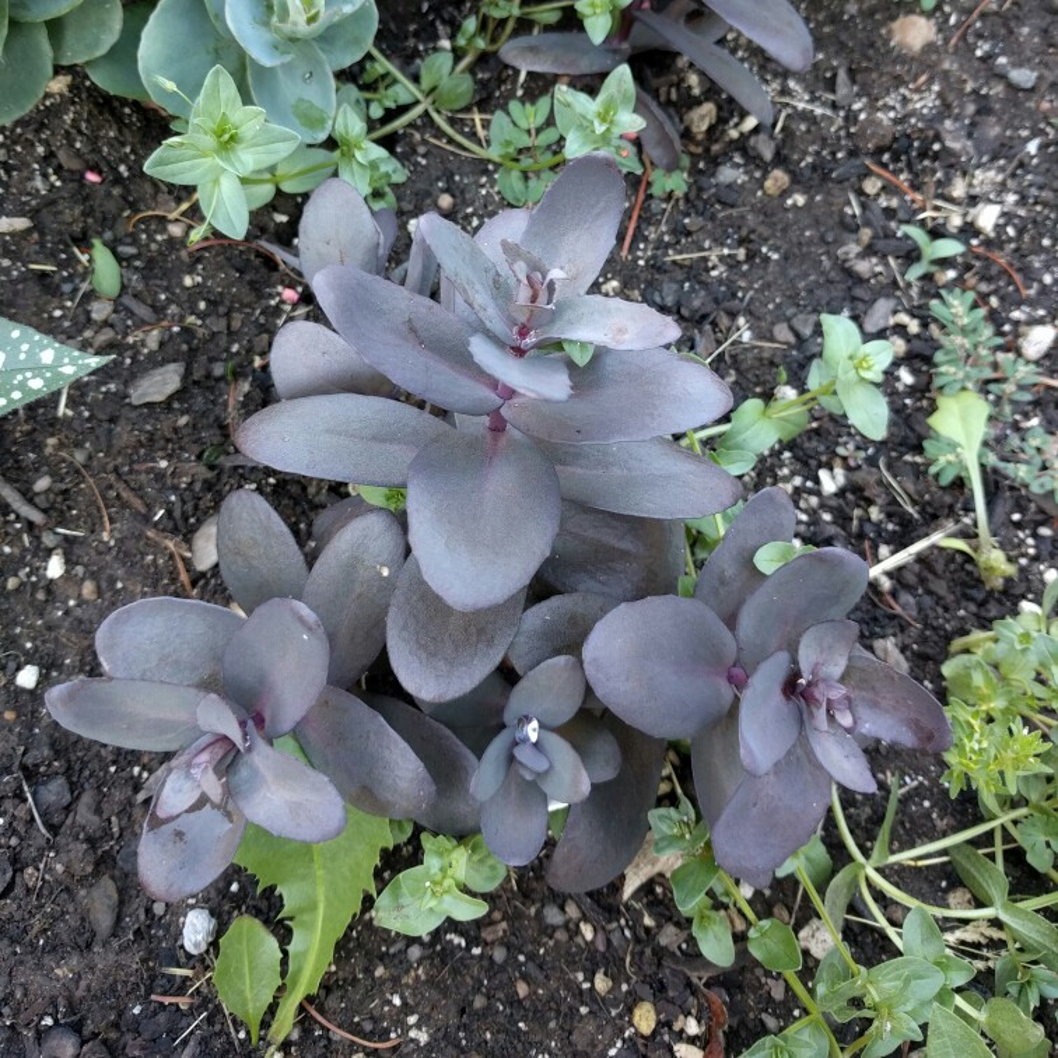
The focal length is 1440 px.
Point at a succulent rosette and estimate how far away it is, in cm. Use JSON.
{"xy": [760, 687], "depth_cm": 39.6}
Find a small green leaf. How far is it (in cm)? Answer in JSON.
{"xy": [248, 971], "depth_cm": 45.8}
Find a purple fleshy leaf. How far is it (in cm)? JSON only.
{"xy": [613, 407], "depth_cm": 39.3}
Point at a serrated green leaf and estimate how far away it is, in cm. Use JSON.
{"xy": [314, 897], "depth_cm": 46.2}
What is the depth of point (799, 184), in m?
0.605
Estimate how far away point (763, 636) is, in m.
0.421
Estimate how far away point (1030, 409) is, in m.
0.572
